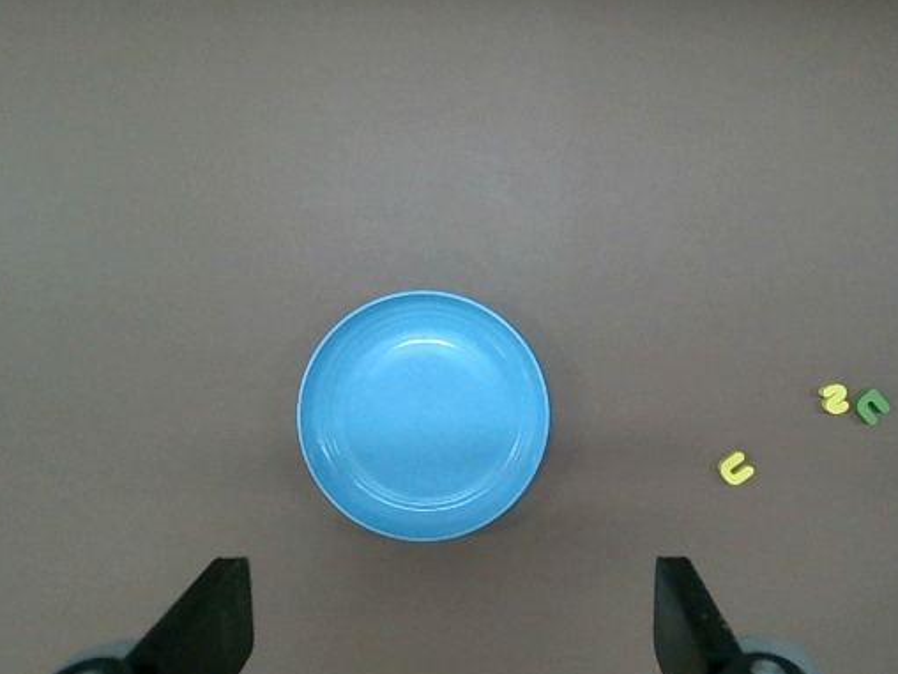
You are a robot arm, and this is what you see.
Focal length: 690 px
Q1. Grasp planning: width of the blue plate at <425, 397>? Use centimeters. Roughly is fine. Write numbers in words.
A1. twenty centimetres

